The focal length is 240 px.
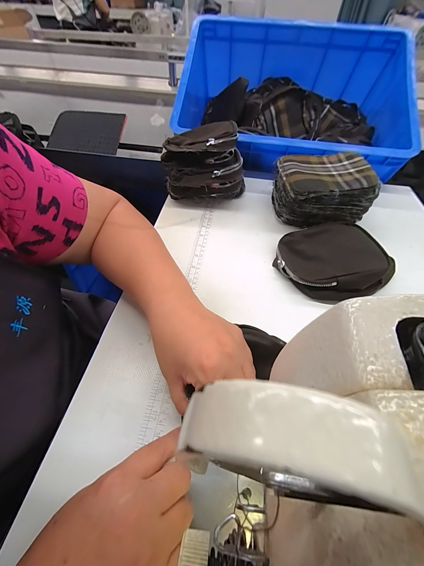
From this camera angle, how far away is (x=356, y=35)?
23.11 inches

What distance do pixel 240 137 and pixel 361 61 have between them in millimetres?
455

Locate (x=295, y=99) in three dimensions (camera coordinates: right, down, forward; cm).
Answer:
(19.4, -42.6, 55.7)

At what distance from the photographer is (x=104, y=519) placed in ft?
0.473

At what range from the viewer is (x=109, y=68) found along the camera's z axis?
0.853m

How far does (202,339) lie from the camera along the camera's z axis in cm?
21.5

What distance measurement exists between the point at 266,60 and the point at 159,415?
0.870 metres

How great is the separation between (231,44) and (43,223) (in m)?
0.706

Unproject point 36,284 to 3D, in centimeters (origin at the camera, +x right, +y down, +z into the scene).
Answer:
(-19.0, 0.2, 26.3)

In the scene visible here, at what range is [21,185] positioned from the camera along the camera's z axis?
0.220m

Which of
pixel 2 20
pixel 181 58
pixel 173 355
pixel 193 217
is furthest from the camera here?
pixel 2 20

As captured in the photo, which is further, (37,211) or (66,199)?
(66,199)

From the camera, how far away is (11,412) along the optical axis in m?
0.211

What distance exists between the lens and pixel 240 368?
0.718 ft

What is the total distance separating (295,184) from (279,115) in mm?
288

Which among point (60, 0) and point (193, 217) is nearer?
point (193, 217)

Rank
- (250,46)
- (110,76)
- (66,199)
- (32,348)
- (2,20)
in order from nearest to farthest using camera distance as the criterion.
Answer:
(32,348) → (66,199) → (250,46) → (110,76) → (2,20)

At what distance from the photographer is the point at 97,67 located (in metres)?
0.859

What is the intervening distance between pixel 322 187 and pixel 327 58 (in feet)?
1.786

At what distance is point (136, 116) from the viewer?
785mm

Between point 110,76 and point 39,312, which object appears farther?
point 110,76

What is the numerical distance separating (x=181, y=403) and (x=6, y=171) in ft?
0.837

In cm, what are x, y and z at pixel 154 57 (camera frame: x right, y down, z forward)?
(-18.5, -73.0, 77.8)
